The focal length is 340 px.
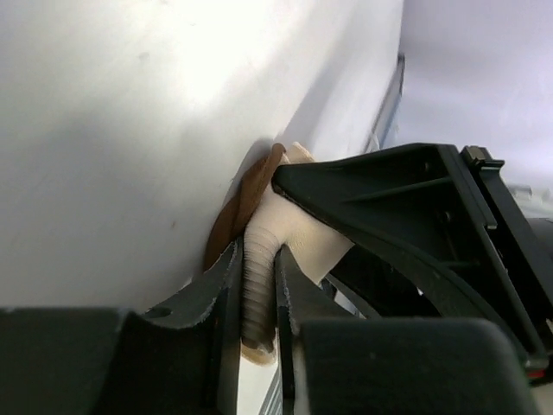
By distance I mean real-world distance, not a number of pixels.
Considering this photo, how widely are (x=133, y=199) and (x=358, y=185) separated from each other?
99 mm

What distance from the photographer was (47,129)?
75 mm

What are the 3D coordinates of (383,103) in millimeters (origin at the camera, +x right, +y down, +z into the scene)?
(154, -152, 482)

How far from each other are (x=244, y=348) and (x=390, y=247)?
68 mm

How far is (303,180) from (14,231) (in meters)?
0.112

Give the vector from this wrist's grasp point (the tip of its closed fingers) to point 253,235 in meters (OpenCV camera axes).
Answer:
(-0.003, -0.007, -0.007)

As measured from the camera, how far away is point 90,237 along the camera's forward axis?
0.303 feet

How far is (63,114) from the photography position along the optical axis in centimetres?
7.7

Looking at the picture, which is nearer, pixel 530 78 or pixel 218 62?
pixel 218 62

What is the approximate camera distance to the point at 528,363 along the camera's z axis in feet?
0.331

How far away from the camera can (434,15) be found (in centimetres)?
46.7

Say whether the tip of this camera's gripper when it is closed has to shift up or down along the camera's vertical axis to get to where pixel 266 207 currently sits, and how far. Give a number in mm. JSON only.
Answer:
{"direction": "up", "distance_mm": 19}

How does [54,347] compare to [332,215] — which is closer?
[54,347]

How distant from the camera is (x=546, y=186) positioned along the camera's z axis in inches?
24.32

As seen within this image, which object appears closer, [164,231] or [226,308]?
[226,308]

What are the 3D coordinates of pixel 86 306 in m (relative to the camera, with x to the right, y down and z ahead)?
(-0.055, 0.028, 0.097)

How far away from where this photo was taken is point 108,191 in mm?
94

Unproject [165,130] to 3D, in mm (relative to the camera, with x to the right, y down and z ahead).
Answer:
(-35, -25, 108)

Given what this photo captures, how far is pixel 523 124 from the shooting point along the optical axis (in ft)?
1.782

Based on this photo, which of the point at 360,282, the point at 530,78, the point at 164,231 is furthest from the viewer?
the point at 530,78

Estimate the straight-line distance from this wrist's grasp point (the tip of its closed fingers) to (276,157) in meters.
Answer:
0.046

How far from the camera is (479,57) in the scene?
48.8cm

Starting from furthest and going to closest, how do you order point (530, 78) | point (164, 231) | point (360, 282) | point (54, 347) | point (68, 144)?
point (530, 78) → point (360, 282) → point (164, 231) → point (68, 144) → point (54, 347)

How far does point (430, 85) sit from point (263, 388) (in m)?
0.522

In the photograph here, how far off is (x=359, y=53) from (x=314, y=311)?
0.276m

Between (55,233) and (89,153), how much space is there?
0.021 m

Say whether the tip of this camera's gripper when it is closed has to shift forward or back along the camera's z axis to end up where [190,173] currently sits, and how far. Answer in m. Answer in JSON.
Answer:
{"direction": "back", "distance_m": 0.024}
